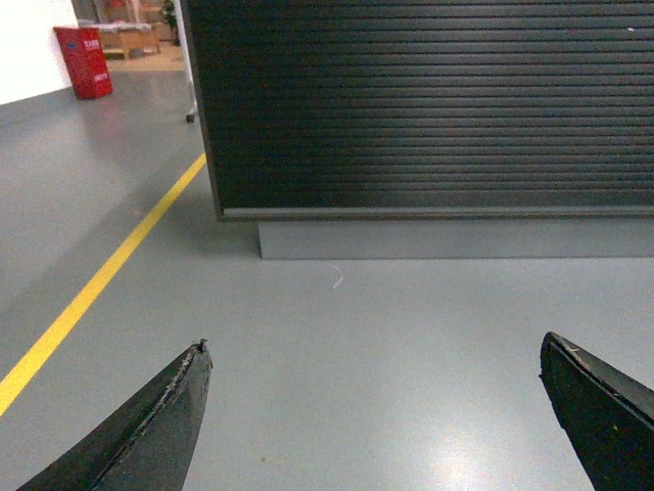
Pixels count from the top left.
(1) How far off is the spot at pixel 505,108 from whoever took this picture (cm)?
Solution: 95.5 cm
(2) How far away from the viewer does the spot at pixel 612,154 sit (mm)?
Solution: 1005 mm
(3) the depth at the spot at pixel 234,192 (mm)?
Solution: 1067 mm
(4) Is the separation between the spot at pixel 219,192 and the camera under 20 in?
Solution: no
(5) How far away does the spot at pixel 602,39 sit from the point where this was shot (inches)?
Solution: 34.7 in
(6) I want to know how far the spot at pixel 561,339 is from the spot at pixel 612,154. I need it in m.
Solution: 1.138 m
